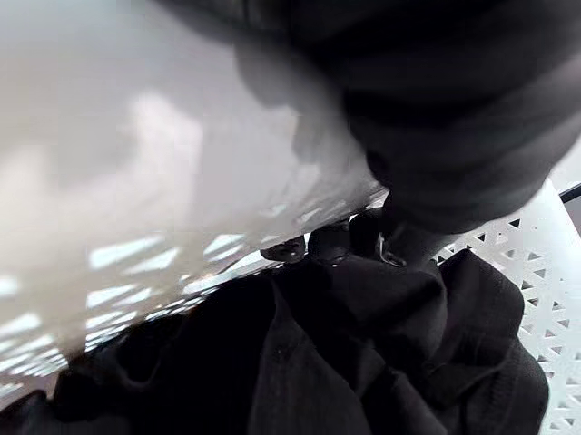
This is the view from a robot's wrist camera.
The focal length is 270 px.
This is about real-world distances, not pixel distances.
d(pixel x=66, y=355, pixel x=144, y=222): 10 cm
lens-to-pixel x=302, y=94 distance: 5 cm
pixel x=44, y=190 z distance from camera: 4 cm
